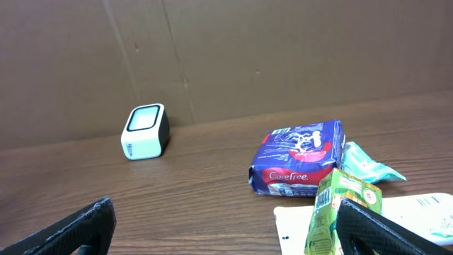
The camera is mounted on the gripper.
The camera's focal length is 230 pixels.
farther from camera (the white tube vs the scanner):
The scanner
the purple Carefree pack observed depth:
30.3 cm
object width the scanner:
10.7 cm
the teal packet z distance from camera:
32.4 cm
